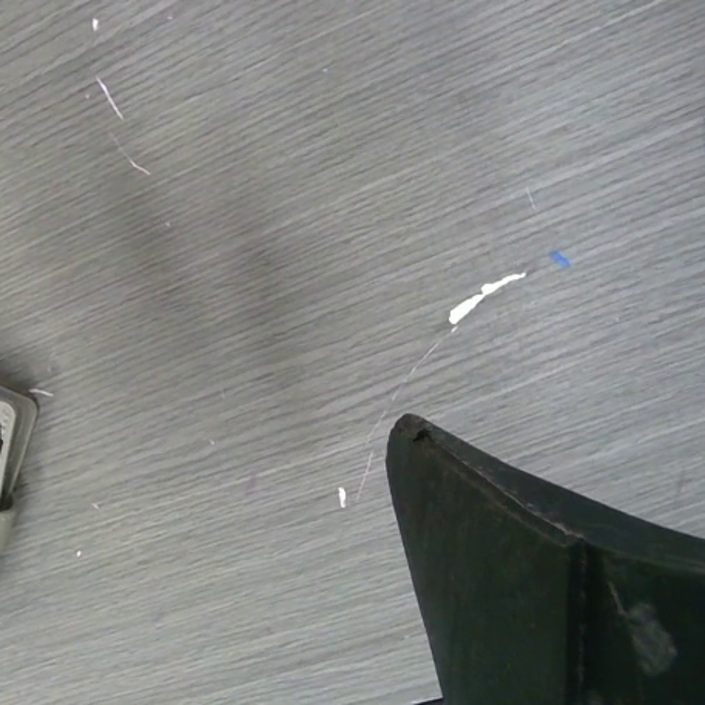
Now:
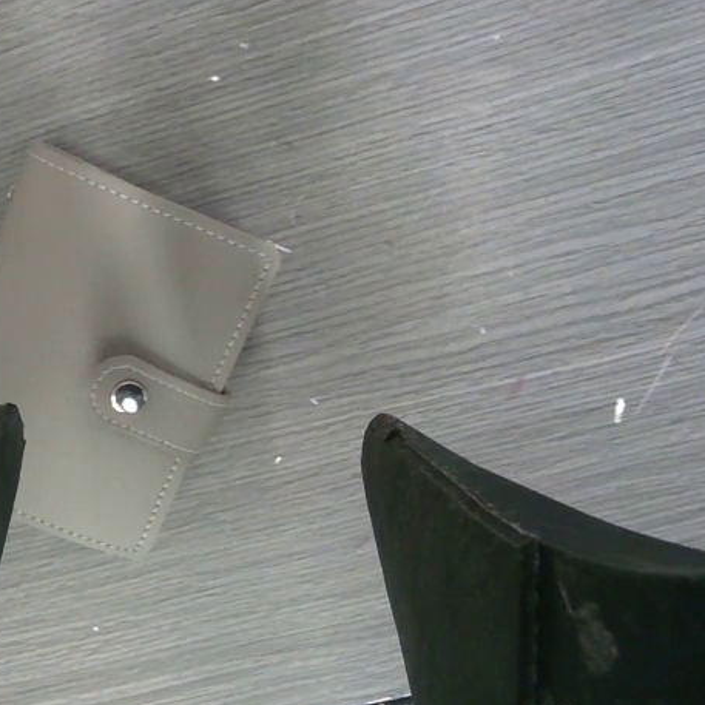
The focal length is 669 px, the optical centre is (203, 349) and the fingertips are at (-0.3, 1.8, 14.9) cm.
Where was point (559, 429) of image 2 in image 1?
[296, 515]
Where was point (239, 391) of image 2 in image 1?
[38, 502]
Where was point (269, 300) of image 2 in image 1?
[45, 432]
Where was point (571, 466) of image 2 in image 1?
[315, 546]
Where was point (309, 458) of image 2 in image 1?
[102, 551]
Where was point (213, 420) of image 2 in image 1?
[11, 528]
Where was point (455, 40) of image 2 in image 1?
[138, 230]
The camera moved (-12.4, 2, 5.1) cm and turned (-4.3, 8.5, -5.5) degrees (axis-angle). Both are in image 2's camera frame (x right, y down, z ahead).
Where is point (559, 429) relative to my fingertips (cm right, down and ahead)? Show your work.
Match in image 1: (296, 515)
Lens distortion: small
Without the rotation = (296, 515) rotated by (4.3, -8.5, 5.5) degrees = (182, 465)
Shift in x = 182 - 559 = -377 px
Pixels from centre = 182 - 203 = -21 px
Depth = (focal length * move right - pixels from centre * move ahead) / shift = (669 * (-12.4) - (-21) * 5.1) / (-377) = (-8295.6 - (-107.1)) / (-377) = -8188.5 / (-377) = 21.7 cm
Right of the camera ~ 11.7 cm
Down from the camera ~ 2.6 cm
Offset = (right, down, depth) - fingertips = (11.7, 2.6, 21.7) - (-0.3, 1.8, 14.9) = (12.0, 0.8, 6.8) cm
Is that point where the fingertips would close? no
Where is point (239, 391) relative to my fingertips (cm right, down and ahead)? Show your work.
Match in image 1: (38, 502)
Lens distortion: small
Without the rotation = (38, 502) rotated by (4.3, -8.5, 5.5) degrees = (-81, 434)
Shift in x = -81 - 239 = -320 px
Pixels from centre = -81 - 203 = -284 px
Depth = (focal length * move right - pixels from centre * move ahead) / shift = (669 * (-12.4) - (-284) * 5.1) / (-320) = (-8295.6 - (-1448.4)) / (-320) = -6847.2 / (-320) = 21.4 cm
Right of the camera = (x - centre x) * depth / focal length = (239 - 203) * 21.4 / 669 = 1.2 cm
Down from the camera = (y - centre y) * depth / focal length = (391 - 349) * 21.4 / 669 = 1.3 cm
Offset = (right, down, depth) - fingertips = (1.2, 1.3, 21.4) - (-0.3, 1.8, 14.9) = (1.5, -0.5, 6.5) cm
Is that point where the fingertips would close? no
